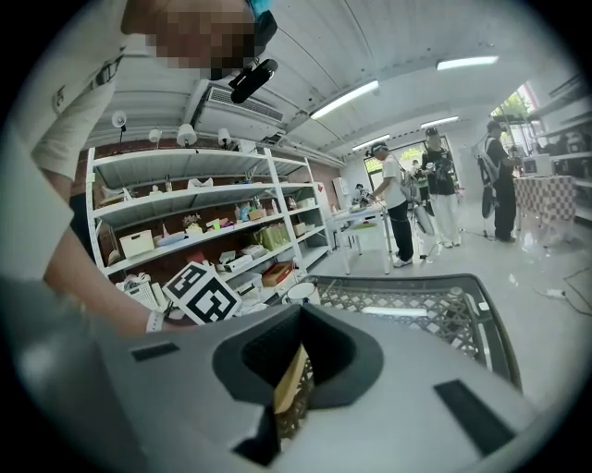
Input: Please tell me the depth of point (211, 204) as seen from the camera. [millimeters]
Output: I'd say 1668 mm.
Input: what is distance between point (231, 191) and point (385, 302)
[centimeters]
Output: The distance is about 160.5 cm.
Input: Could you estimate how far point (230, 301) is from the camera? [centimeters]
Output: About 17.2 cm from the camera.
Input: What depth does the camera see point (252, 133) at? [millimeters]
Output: Looks like 2034 mm.
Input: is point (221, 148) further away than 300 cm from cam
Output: no
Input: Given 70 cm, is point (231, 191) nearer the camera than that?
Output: no
